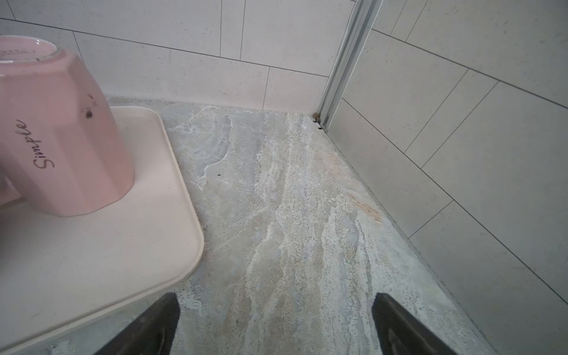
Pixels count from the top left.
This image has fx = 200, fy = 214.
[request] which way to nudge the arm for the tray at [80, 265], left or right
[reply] left
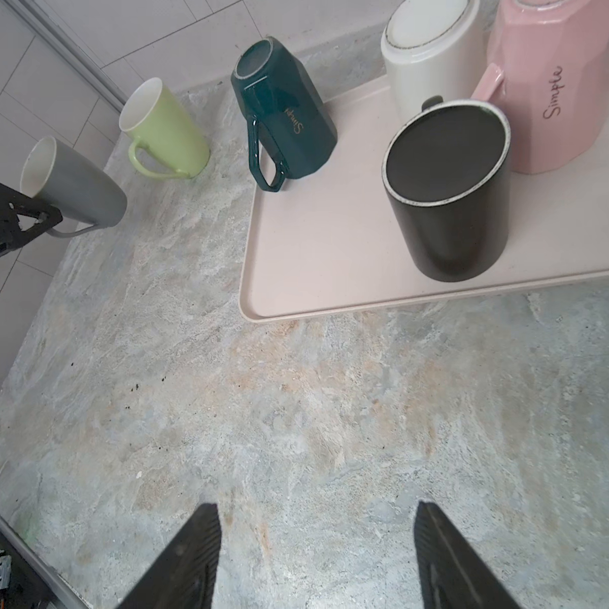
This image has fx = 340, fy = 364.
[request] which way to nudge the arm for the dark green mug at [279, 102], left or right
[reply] left
